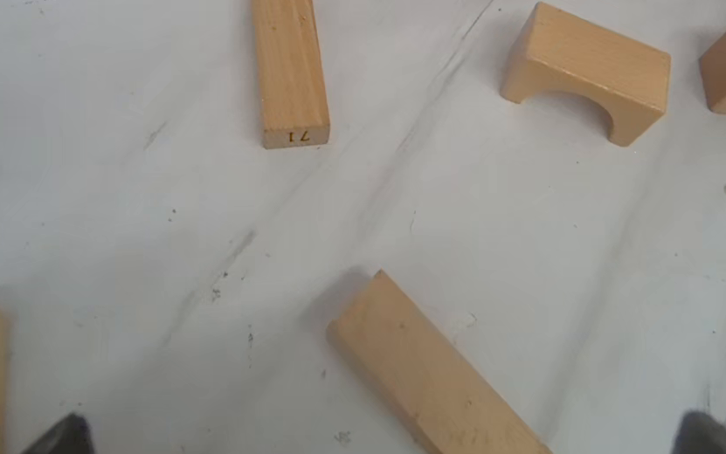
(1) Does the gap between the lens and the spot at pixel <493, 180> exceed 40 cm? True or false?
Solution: False.
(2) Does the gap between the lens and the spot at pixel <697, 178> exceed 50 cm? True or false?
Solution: False.
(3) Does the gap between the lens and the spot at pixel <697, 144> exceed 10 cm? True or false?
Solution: True.
